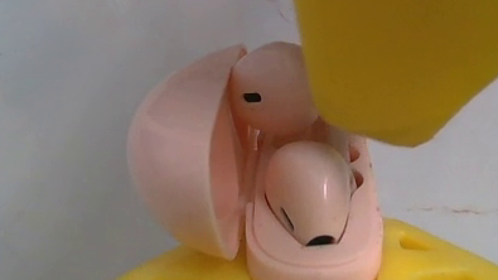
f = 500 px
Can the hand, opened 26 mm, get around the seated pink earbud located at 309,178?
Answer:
yes
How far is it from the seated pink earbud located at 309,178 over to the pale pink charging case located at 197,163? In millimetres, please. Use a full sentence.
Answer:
The seated pink earbud located at 309,178 and the pale pink charging case located at 197,163 are 16 mm apart.
